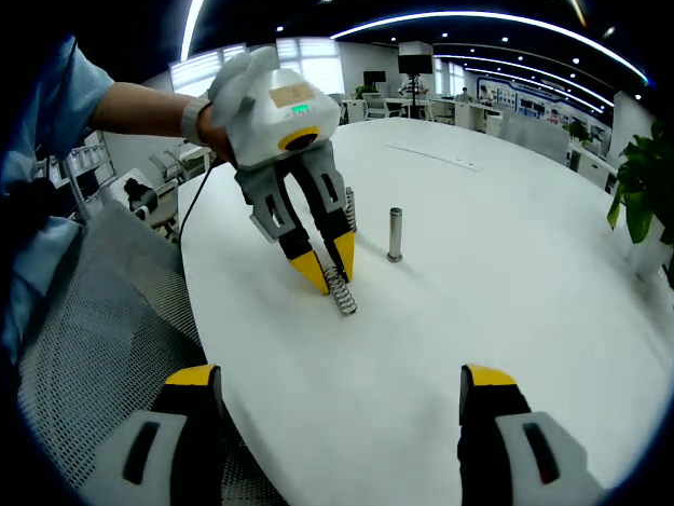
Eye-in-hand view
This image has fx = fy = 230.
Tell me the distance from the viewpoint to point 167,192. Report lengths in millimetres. 2966 millimetres
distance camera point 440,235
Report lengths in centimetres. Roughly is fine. 26 centimetres
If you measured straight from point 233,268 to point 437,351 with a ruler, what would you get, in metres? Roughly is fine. 0.25 metres
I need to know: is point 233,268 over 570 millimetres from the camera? no
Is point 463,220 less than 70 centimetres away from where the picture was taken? yes
